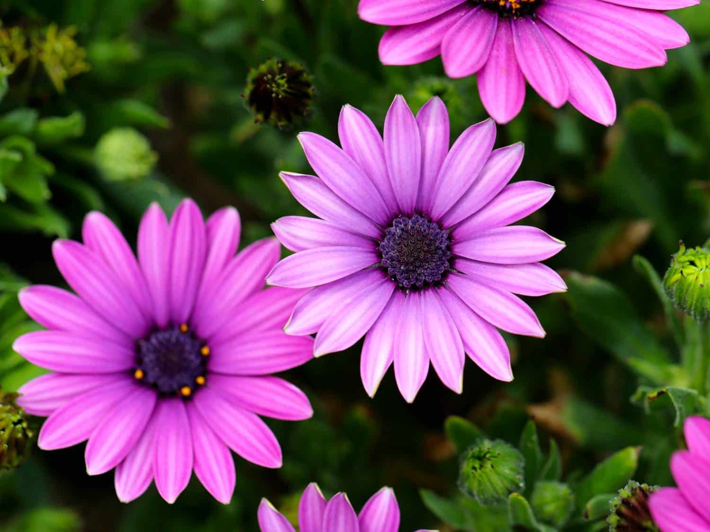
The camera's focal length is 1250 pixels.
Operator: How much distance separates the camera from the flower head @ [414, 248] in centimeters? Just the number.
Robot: 24.9
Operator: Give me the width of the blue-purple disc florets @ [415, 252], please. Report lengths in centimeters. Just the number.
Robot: 1.5
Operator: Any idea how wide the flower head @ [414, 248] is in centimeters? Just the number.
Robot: 6.0
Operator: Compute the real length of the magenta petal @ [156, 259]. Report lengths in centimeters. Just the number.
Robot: 2.6
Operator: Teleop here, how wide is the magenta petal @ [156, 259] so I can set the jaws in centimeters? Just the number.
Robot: 0.6
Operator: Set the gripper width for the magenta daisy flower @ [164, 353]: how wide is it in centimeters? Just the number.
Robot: 6.0
